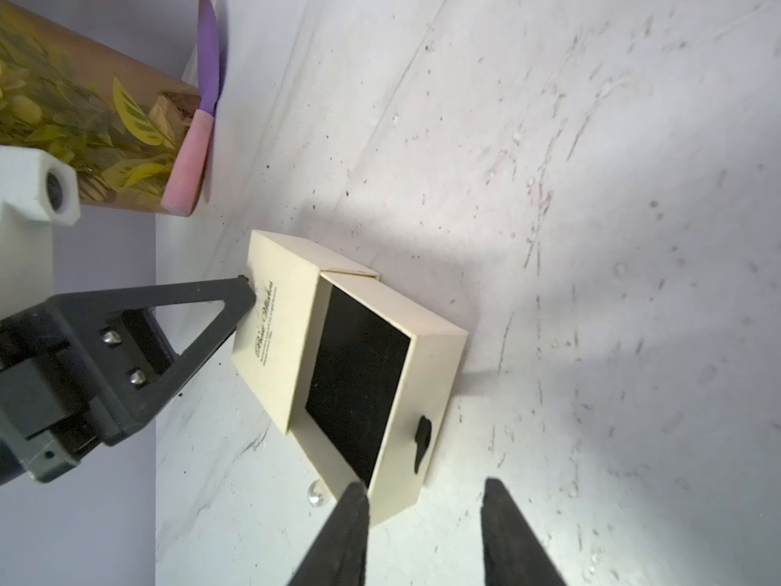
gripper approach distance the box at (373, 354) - 5.8 cm.
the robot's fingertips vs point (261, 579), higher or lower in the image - Higher.
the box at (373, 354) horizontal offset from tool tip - 2.1 cm to the left.
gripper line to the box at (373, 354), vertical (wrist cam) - 0.5 cm up.
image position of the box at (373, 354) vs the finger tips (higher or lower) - Higher.
